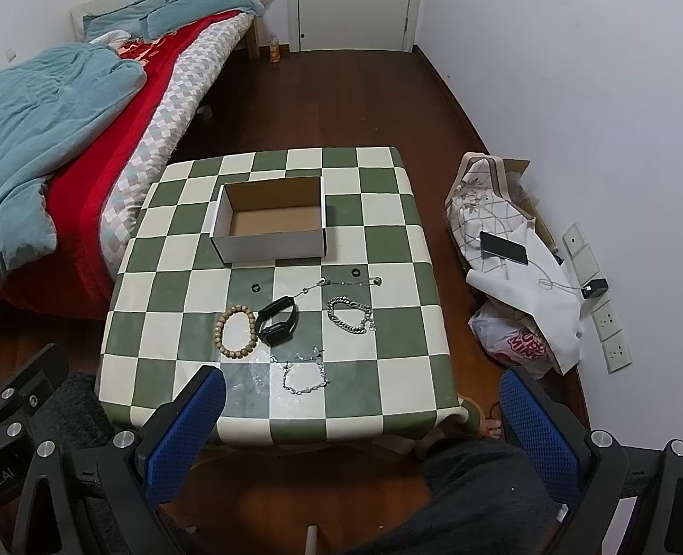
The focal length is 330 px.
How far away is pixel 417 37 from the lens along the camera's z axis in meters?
1.91

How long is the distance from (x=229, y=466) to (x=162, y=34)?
81.50 inches

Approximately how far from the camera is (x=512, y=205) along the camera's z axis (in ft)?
3.09

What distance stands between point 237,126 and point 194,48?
0.49 m

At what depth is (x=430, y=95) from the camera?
1671 mm

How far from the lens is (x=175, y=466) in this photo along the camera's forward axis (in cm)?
7.0

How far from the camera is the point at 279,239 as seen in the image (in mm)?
483

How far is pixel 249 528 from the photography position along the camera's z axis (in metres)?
0.62

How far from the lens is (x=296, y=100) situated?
1587mm

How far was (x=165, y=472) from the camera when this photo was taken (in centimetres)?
6.5

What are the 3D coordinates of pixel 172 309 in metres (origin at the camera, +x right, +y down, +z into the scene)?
(-0.275, 0.052, 0.479)

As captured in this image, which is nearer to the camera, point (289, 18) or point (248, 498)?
point (248, 498)

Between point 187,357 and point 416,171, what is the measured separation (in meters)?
1.16

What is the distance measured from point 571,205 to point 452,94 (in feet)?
3.67

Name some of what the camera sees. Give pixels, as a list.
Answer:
- thick silver chain bracelet (348,316)
- thin necklace (344,282)
- thin silver chain (302,371)
- open empty cardboard box (270,225)
- small black ring (255,287)
- black band (276,320)

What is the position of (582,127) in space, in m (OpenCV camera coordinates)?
(0.666, -0.422, 0.657)

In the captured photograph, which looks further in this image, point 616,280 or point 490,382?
point 490,382

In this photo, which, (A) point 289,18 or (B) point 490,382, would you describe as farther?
(A) point 289,18
